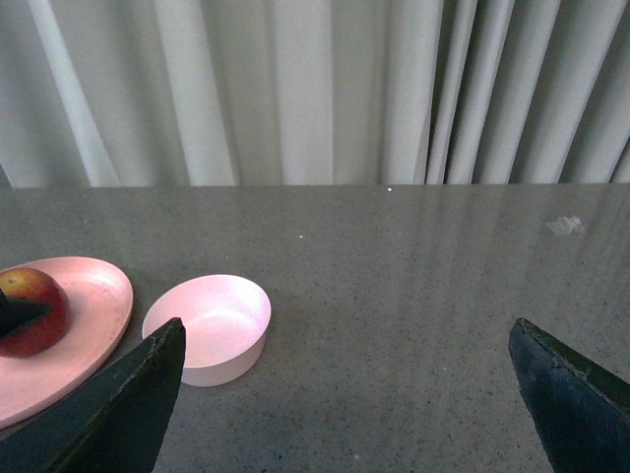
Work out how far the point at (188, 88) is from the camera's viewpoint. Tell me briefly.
Close to 24.3 in.
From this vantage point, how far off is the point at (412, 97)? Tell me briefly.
The depth is 23.6 in.
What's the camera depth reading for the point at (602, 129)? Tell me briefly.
It's about 25.2 in away.
